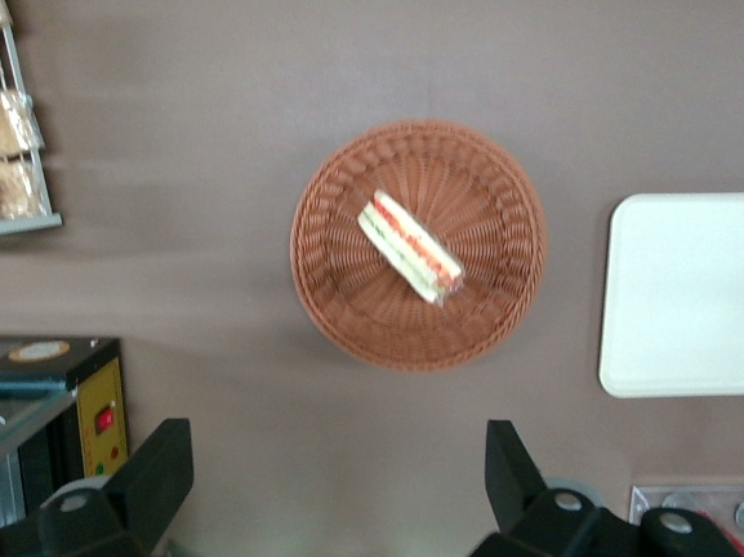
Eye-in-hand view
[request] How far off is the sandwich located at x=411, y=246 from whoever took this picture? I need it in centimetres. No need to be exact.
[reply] About 53 centimetres from the camera.
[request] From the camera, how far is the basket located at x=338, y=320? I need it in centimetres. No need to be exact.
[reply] The camera is 61 centimetres from the basket located at x=338, y=320.
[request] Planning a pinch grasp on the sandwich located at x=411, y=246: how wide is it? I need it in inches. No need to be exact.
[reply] Roughly 2 inches.
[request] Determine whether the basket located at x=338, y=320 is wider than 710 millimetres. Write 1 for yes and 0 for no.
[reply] 0
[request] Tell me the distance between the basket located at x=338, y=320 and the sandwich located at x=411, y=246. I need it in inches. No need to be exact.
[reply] Looks like 6 inches.
